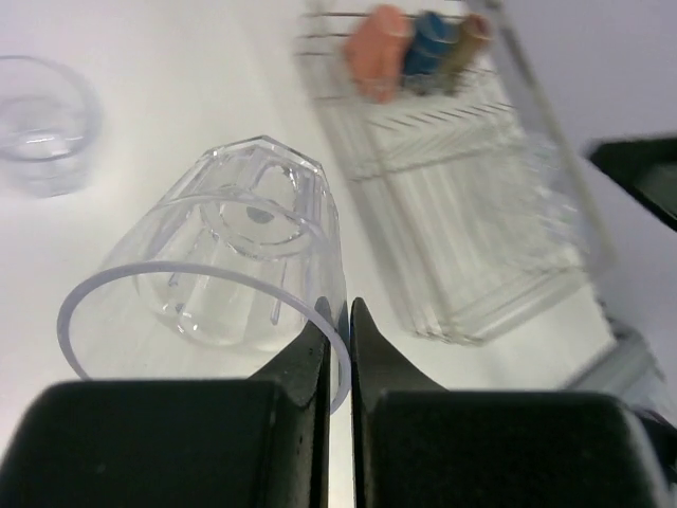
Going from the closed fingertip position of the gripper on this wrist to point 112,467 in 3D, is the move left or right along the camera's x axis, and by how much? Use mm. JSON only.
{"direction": "left", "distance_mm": 16}

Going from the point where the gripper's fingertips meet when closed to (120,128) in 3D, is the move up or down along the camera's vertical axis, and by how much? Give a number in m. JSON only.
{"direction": "up", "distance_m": 0.142}

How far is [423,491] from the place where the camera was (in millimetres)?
29

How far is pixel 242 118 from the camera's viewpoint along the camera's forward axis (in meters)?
0.465

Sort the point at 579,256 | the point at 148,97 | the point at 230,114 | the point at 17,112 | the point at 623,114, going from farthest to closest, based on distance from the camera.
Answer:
the point at 579,256 → the point at 623,114 → the point at 230,114 → the point at 148,97 → the point at 17,112

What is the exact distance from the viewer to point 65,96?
15.18 inches

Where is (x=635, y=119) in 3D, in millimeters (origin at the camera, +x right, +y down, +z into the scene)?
(445, -209, 628)

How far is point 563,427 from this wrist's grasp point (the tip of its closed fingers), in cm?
11.9

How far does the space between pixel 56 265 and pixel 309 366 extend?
352 mm

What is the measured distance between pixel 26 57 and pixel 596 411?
506 millimetres

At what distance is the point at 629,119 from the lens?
2.076 ft

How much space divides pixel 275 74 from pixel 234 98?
0.069 metres

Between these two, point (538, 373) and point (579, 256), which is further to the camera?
point (579, 256)

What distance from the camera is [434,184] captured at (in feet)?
1.891

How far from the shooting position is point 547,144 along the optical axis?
731 mm

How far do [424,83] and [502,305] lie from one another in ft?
1.049

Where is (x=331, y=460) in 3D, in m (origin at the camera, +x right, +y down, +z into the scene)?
(-0.002, 0.039, 0.078)

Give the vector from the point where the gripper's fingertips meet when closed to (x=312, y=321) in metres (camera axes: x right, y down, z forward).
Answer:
(-0.008, 0.000, -0.029)

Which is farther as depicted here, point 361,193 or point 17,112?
point 361,193

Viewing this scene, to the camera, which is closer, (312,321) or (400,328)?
(312,321)

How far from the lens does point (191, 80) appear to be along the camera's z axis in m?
0.449

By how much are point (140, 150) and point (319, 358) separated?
0.387m

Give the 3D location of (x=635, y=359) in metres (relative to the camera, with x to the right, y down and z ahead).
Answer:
(0.489, 0.174, 0.689)

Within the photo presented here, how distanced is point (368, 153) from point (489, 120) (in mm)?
260

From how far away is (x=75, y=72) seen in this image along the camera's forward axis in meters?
0.396

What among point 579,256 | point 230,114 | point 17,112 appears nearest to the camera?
point 17,112

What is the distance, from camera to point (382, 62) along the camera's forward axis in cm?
46.4
